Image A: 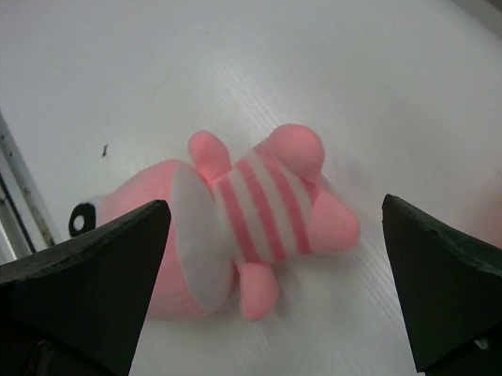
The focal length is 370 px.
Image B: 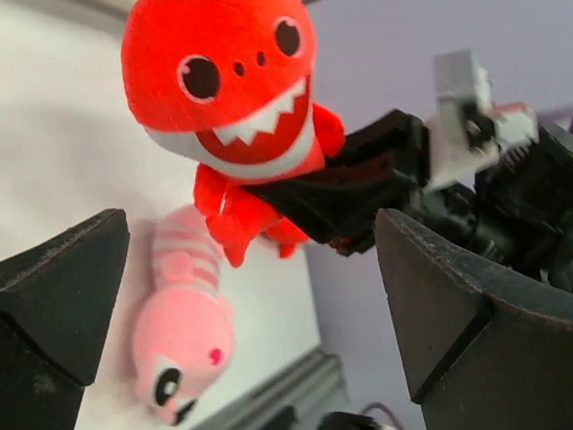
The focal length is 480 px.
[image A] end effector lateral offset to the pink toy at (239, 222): Left by 2.6 cm.
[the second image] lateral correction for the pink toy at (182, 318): Left by 6.8 cm.
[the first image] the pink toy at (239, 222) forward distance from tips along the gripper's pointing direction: 4.2 cm.
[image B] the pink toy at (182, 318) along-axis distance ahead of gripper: 7.1 cm.
